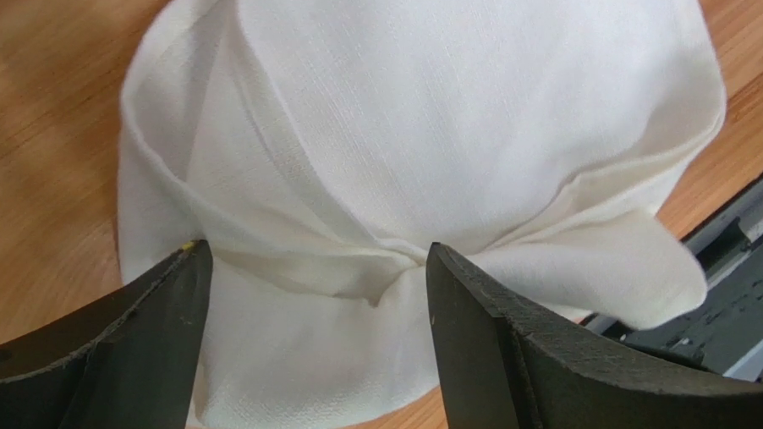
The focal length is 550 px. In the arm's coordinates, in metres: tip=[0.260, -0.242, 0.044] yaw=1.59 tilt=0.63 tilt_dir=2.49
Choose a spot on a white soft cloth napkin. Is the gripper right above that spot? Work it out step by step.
White soft cloth napkin: at (425, 77)
Spot straight below the gripper: (285, 218)
Offset right in the picture: about 0.051 m
Offset up in the picture: about 0.039 m
Picture right, in the arm's axes = (cos(yaw), sin(yaw)) = (cos(1.59), sin(1.59)) = (-0.019, 1.000)
Picture up, in the arm's axes = (-sin(yaw), cos(yaw)) = (-1.000, -0.019)
Move = offset right * picture right + offset up * picture up = 0.051 * (-0.019, 1.000) + 0.039 * (-1.000, -0.019) = (-0.040, 0.050) m
Goal = tip + move = (0.260, -0.242) + (-0.040, 0.050) = (0.220, -0.192) m
Distance to move = sqrt((-0.040)^2 + 0.050^2) = 0.064 m
Lined up (within 0.02 m)? 0.064 >= 0.02, so no
